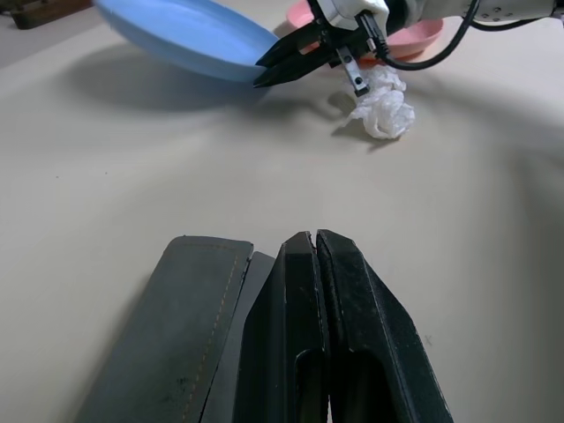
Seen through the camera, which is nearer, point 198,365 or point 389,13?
point 198,365

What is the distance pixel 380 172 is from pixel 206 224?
0.12 metres

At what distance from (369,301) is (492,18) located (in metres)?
0.33

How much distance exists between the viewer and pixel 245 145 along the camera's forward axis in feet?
0.86

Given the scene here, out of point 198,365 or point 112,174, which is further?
point 112,174

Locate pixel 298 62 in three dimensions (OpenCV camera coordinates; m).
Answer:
(0.014, -0.125, 0.288)

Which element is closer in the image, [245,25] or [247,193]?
[247,193]

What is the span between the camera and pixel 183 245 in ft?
0.51

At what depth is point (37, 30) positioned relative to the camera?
0.44 meters

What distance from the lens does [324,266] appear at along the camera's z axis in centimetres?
7.4

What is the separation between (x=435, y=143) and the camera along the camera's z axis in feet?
0.86

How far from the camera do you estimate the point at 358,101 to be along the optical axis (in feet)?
0.90

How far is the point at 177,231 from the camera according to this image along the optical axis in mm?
207

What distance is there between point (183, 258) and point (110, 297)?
0.06 m

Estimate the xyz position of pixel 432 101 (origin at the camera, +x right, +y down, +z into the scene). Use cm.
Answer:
(13.1, -9.6, 30.1)

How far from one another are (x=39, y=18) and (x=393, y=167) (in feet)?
1.63

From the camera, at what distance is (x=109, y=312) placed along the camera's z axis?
0.17m
